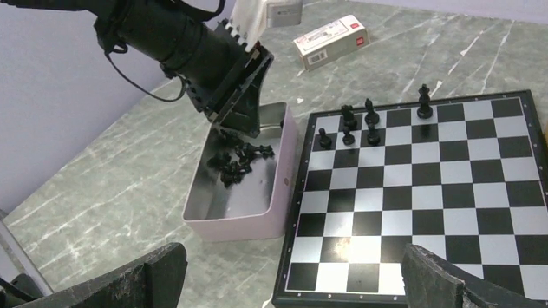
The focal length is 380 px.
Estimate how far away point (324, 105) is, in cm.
56.6
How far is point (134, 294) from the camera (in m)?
0.107
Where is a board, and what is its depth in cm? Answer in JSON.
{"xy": [449, 190], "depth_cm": 40.4}
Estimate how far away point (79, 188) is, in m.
0.618
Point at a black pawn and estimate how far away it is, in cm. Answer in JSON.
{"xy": [326, 142], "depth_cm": 49.1}
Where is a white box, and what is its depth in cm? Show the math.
Location: (339, 38)
Opposite edges: (300, 56), (364, 27)
Apparent size = sqrt((364 - 300)^2 + (56 - 27)^2) = 70 px
Actual size ≈ 11.3 cm
Depth = focal length * actual size / apparent size = 380 * 11.3 / 70 = 61.3 cm
